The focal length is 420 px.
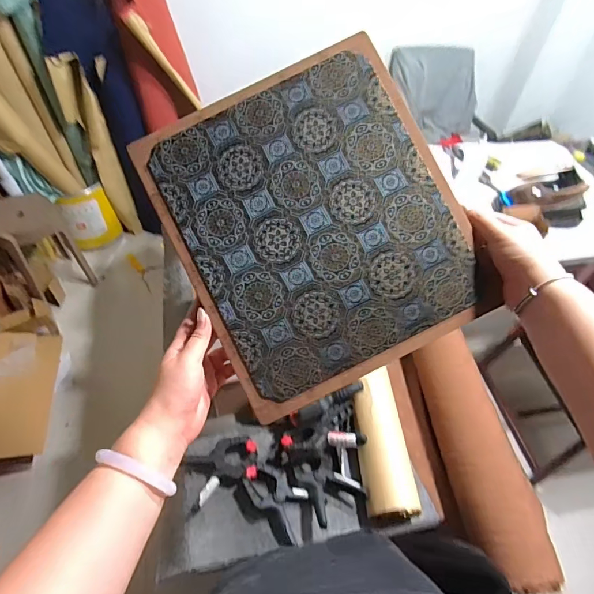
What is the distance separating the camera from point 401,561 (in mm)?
404

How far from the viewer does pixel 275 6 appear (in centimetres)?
229.4

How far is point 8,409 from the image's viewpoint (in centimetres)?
165.7

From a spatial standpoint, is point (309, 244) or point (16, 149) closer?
point (309, 244)

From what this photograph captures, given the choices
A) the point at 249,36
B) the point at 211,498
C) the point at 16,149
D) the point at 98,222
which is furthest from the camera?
the point at 249,36

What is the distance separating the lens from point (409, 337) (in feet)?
1.536

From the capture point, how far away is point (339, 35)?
2399mm

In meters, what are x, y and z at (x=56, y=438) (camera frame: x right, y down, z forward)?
(-0.943, 0.555, 1.632)

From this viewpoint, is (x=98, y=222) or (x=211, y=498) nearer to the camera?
(x=211, y=498)

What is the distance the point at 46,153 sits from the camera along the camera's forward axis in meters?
1.829

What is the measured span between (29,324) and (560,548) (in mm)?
2231

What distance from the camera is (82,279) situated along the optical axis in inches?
81.12

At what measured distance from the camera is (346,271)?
0.471 metres

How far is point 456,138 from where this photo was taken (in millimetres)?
2393

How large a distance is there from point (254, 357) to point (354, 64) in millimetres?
360

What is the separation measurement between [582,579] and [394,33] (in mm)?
2611

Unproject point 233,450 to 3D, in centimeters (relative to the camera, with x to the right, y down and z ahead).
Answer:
(-13.6, 33.1, 89.8)

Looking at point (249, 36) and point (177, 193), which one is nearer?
point (177, 193)

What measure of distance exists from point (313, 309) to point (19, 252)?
6.098 feet

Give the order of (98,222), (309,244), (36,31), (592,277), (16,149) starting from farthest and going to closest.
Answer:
(98,222), (16,149), (36,31), (592,277), (309,244)

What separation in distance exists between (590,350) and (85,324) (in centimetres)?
214.7

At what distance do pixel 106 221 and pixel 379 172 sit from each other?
2004mm

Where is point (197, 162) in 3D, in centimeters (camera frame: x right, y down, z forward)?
(-11.5, -15.5, 48.3)
